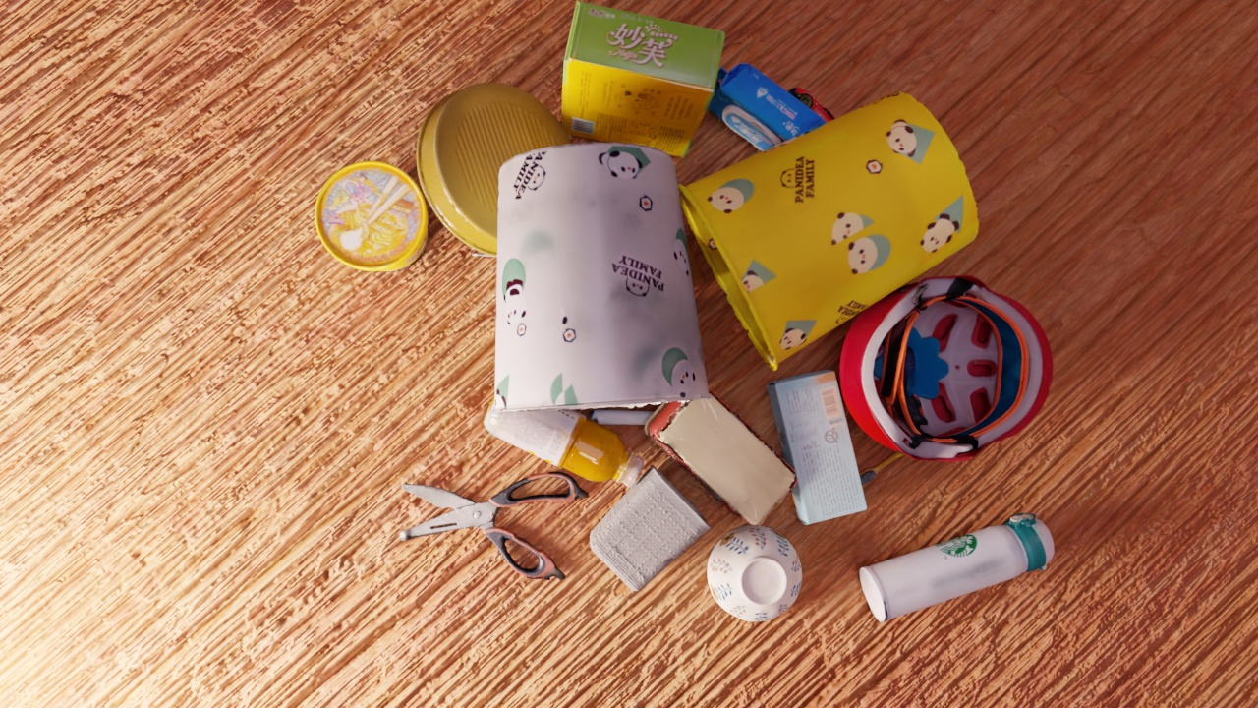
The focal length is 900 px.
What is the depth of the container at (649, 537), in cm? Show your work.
Edge pixels: (608, 567), (682, 496)
Physical size parallel to the image plane ≈ 11.9 cm
Size in the image = √((682 - 608)² + (567 - 496)²) = 103 px
Distance = focal length · physical size / size in the image = 900 · 11.9 / 103 = 104.0 cm
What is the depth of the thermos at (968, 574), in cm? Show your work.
Edge pixels: (864, 596), (1050, 535)
Physical size parallel to the image plane ≈ 23.3 cm
Size in the image = √((1050 - 864)² + (596 - 535)²) = 196 px
Distance = focal length · physical size / size in the image = 900 · 23.3 / 196 = 107.0 cm
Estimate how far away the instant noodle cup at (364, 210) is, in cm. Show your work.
Edge pixels: (315, 216), (428, 216)
Physical size parallel to the image plane ≈ 12.8 cm
Size in the image = 428 - 315 = 113 px
Distance = focal length · physical size / size in the image = 900 · 12.8 / 113 = 101.9 cm
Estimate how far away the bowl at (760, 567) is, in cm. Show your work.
Edge pixels: (754, 525), (754, 621)
Physical size parallel to the image plane ≈ 11.3 cm
Size in the image = 621 - 525 = 96 px
Distance = focal length · physical size / size in the image = 900 · 11.3 / 96 = 105.9 cm
